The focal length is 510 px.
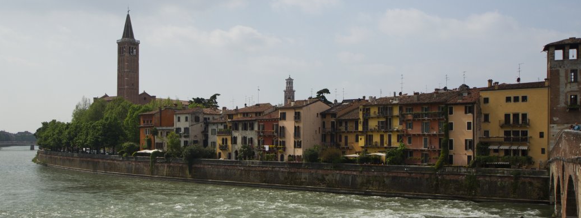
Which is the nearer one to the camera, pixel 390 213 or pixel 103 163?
pixel 390 213

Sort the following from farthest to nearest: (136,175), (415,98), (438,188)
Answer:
(136,175) > (415,98) > (438,188)

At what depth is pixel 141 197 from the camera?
158ft

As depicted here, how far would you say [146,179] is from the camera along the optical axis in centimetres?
6657

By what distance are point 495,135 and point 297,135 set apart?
22985mm

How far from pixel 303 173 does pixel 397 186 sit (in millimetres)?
10678

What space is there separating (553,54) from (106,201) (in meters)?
44.1

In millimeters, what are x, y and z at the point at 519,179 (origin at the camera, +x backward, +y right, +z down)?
(-44354, 19651, 6090)

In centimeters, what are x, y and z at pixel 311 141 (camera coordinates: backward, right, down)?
(-6473, 271, 417)

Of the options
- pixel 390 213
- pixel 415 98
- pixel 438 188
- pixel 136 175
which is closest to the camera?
pixel 390 213

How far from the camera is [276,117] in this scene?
220ft

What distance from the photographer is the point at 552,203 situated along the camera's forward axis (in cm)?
4171

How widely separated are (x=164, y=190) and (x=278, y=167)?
12.7m

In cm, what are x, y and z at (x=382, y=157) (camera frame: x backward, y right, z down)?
(-5763, 1040, 547)

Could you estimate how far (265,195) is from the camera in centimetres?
5027

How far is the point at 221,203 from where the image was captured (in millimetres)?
44456

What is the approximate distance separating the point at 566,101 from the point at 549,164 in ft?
36.6

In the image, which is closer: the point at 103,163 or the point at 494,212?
the point at 494,212

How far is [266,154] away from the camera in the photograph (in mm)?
67258

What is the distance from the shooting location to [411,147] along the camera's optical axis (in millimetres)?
57271

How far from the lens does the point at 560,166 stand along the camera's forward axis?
2713 centimetres

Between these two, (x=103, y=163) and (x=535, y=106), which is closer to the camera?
(x=535, y=106)

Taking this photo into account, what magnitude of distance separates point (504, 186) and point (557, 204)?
10304 millimetres
